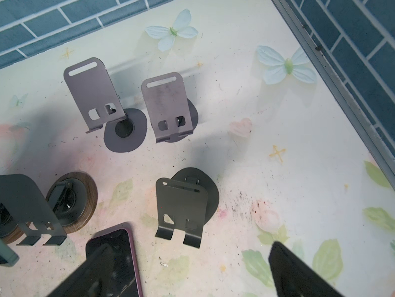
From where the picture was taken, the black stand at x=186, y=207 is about 19 centimetres away.
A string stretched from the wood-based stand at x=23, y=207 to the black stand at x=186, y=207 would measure 22 centimetres.
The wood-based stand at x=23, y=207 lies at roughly 21 centimetres from the camera.
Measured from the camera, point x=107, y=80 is 23 centimetres away.
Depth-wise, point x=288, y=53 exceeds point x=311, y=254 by 10 centimetres.
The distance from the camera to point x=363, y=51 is 30 centimetres.
